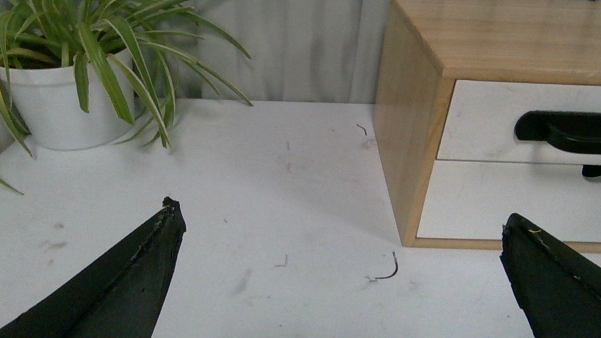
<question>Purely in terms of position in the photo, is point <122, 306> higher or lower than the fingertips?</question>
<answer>lower</answer>
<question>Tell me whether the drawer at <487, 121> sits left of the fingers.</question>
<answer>no</answer>
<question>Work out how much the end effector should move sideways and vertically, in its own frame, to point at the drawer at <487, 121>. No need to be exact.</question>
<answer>right by 0.15 meters / down by 0.10 meters</answer>
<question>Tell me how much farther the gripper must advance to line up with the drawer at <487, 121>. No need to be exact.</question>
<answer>~0.22 meters</answer>
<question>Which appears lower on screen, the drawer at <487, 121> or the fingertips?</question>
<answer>the fingertips</answer>
